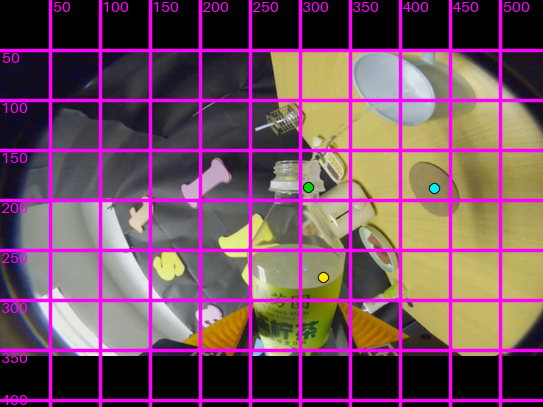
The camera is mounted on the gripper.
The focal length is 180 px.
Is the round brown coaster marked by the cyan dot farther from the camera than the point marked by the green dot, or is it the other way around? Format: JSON {"result": "round brown coaster marked by the cyan dot"}
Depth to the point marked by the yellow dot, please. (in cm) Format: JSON {"result_cm": 8.4}
